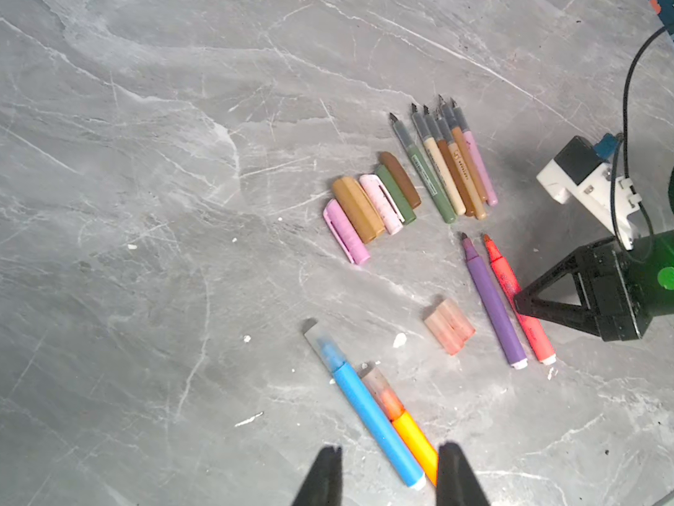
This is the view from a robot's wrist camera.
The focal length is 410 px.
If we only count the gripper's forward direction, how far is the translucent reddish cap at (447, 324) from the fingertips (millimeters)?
approx. 220mm
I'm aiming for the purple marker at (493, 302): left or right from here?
right
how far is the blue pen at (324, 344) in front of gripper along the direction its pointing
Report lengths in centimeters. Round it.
approx. 19cm
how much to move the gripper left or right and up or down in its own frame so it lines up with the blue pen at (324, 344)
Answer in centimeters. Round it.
left 5cm and down 13cm
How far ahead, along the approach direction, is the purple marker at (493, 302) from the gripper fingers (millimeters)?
approx. 246mm
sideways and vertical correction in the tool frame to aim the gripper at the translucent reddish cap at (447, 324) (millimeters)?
right 50mm and down 135mm
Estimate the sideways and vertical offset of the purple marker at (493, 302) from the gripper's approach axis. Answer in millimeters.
right 95mm and down 134mm
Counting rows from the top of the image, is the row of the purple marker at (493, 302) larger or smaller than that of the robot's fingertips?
smaller
